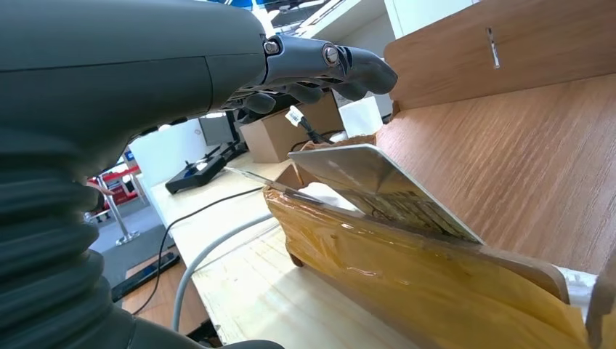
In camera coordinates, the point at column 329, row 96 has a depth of 84.3 cm.
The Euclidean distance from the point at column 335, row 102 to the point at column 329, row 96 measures 2.5 cm.
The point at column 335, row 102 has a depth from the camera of 84.9 cm.
